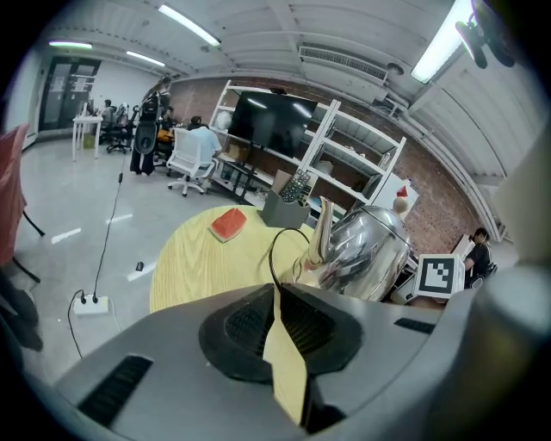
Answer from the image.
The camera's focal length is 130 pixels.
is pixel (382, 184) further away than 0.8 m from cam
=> yes
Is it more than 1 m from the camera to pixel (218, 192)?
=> yes
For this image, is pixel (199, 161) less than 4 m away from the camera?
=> yes
